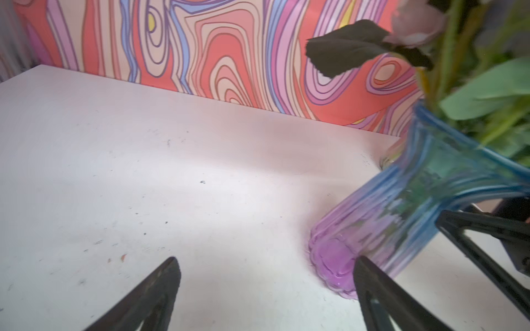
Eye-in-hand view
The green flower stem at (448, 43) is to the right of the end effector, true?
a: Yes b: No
a: Yes
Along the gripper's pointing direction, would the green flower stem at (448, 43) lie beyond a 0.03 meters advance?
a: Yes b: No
a: Yes
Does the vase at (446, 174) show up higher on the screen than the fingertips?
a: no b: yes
b: yes
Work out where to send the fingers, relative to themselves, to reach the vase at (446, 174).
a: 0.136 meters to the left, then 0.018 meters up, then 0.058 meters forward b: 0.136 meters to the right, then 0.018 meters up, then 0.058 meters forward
b: 0.136 meters to the right, then 0.018 meters up, then 0.058 meters forward
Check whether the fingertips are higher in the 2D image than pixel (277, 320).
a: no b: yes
b: yes
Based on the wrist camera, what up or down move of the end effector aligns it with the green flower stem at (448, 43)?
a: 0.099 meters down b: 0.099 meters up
b: 0.099 meters up
